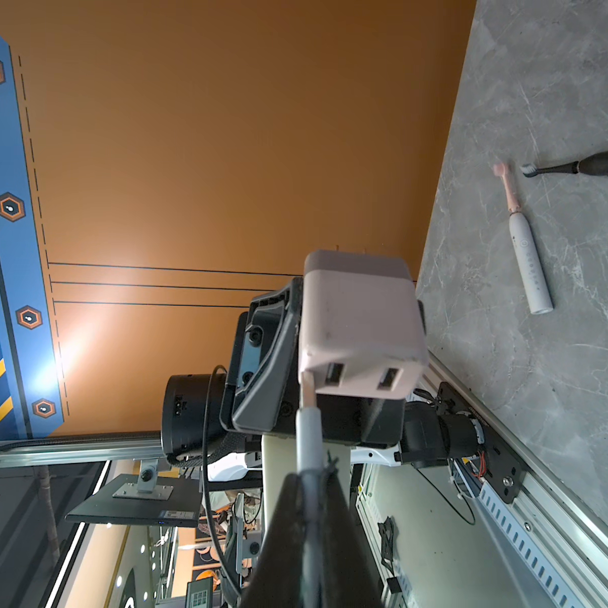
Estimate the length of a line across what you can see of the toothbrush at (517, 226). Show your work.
Actual size ≈ 21.9 cm
Opposite edges: (499, 163), (542, 313)
Size in pixels = sqrt((542 - 499)^2 + (313 - 163)^2) = 156 px
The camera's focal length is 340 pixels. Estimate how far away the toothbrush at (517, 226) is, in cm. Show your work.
Distance from the camera = focal length * actual size / size in pixels = 340 * 21.9 / 156 = 47.7 cm
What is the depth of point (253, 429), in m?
0.169
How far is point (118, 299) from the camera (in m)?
0.686
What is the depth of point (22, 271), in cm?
63.2
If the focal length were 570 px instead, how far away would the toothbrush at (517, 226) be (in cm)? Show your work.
Distance from the camera = focal length * actual size / size in pixels = 570 * 21.9 / 156 = 80.0 cm
